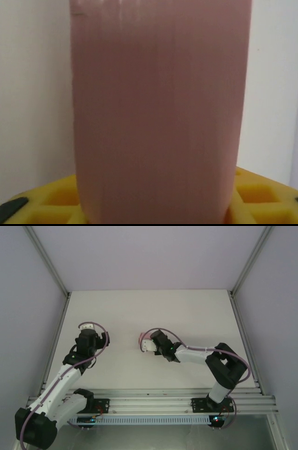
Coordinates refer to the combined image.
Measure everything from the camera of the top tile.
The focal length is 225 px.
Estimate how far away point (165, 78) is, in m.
0.053
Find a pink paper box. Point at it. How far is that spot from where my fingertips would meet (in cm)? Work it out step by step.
Where the fingertips would meet: at (161, 174), depth ≈ 9.4 cm
Pink paper box: at (158, 84), depth ≈ 5.3 cm
Forward = object depth − fingertip depth = 5.3 − 9.4 = -4.1 cm
Right of the fingertips ≈ -0.1 cm
Down from the fingertips ≈ -3.7 cm
Distance = √(forward² + right² + down²) = √((-4.1)² + (-0.1)² + (-3.7)²) = 5.5 cm
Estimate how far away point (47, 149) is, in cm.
11.5
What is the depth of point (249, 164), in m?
0.308
